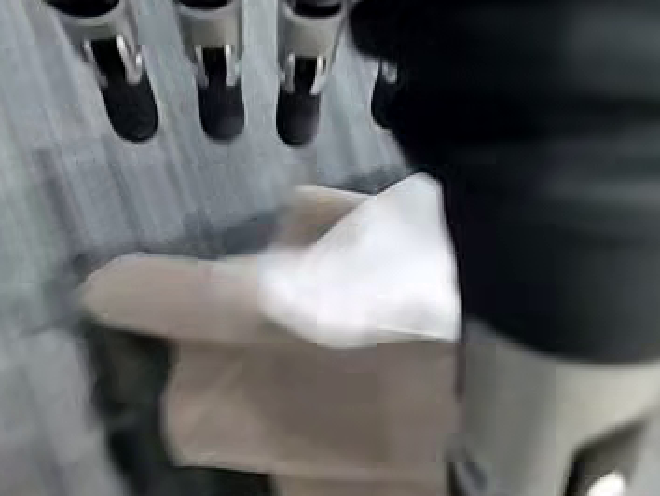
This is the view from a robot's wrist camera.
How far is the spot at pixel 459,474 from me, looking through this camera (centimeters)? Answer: 10.8 cm
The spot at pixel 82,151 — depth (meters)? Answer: 0.601 m
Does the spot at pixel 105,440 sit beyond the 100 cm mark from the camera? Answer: no
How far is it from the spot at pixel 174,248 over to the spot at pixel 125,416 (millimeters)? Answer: 196 mm
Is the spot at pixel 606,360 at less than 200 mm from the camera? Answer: yes
